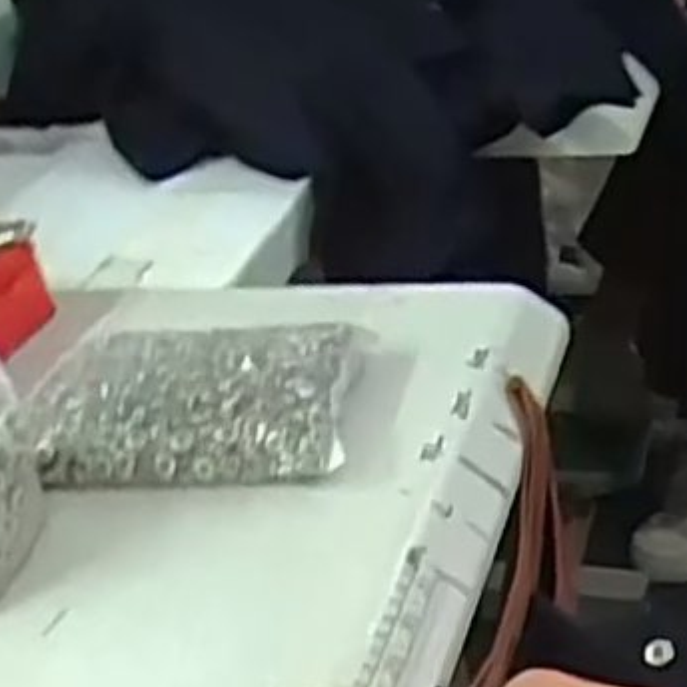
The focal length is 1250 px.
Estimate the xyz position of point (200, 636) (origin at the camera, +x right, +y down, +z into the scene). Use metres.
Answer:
(-0.060, 0.124, 0.527)

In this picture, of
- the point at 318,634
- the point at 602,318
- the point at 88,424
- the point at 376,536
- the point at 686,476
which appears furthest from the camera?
the point at 602,318

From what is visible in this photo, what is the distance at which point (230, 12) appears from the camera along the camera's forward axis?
1.11 metres

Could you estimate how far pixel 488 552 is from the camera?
57.8 centimetres

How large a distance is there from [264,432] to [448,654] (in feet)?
0.49

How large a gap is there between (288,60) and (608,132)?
0.868 feet

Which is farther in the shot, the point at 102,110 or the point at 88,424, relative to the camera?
the point at 102,110

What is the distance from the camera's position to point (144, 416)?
2.121 ft

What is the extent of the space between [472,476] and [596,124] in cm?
43.5

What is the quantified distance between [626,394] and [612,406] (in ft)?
0.09

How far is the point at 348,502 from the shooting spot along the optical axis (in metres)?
0.59

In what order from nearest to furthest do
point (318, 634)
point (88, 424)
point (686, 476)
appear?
point (318, 634), point (88, 424), point (686, 476)

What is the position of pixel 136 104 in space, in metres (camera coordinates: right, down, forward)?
(-0.163, -0.189, 1.042)

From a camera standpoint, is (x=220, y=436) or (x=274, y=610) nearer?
(x=274, y=610)

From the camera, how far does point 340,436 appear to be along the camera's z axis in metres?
0.62

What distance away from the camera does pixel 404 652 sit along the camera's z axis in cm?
51.7

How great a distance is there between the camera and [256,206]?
944 mm

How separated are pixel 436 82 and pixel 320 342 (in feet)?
1.25

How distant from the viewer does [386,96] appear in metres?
1.00

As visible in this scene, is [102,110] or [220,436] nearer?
[220,436]

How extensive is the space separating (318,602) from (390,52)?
56.4 centimetres

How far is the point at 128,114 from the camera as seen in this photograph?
1.04 meters

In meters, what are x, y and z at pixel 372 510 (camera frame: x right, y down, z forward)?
(0.014, 0.078, 0.583)
